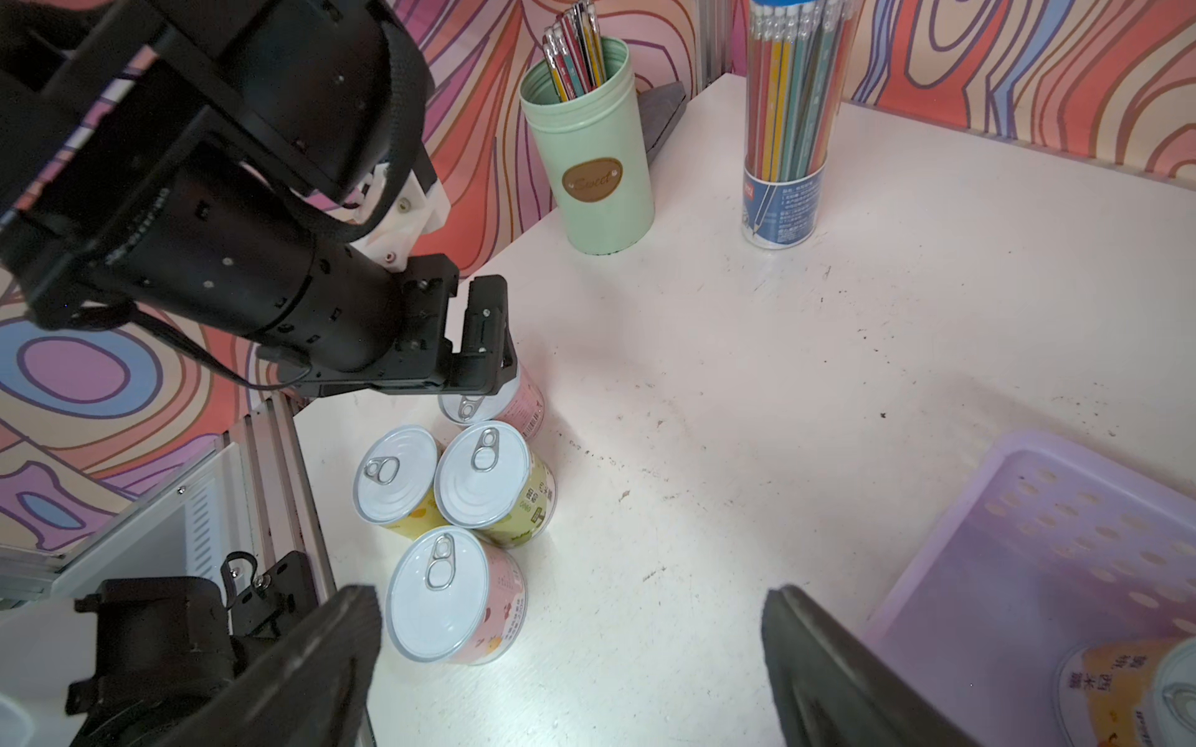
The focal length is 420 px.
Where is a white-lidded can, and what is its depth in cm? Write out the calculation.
Pixel: (496, 486)
Opposite edges: (453, 440), (532, 537)
Size in pixels = sqrt((532 - 453)^2 + (537 - 440)^2) = 125 px
Actual size ≈ 9.1 cm
Depth = focal length * actual size / size in pixels = 420 * 9.1 / 125 = 30.6 cm
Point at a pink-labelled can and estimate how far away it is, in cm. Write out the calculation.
Pixel: (458, 592)
Opposite edges: (387, 592), (525, 598)
Size in pixels = sqrt((525 - 387)^2 + (598 - 592)^2) = 138 px
Actual size ≈ 9.1 cm
Depth = focal length * actual size / size in pixels = 420 * 9.1 / 138 = 27.7 cm
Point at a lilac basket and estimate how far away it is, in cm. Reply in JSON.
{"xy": [1053, 566], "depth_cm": 23.4}
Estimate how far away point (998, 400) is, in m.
0.287
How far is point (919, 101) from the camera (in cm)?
45.7
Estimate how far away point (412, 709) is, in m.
0.293
